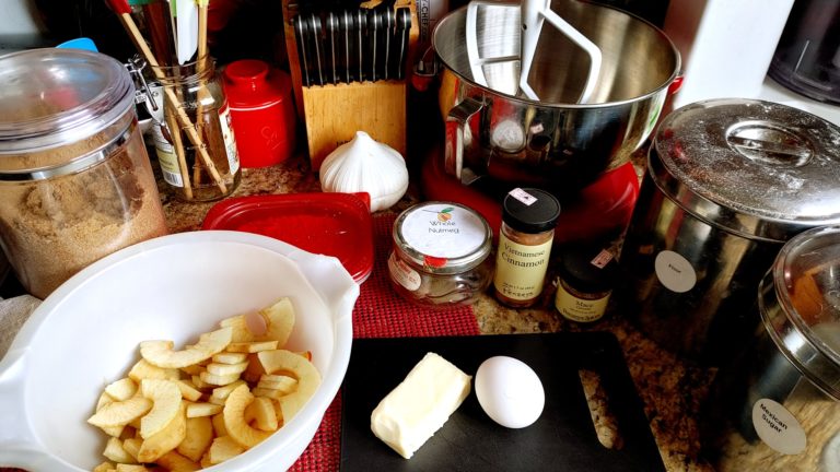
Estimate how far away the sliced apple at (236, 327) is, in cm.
62.8
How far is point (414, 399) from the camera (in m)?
0.576
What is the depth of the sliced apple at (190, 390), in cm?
57.5
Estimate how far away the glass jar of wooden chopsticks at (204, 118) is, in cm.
78.6
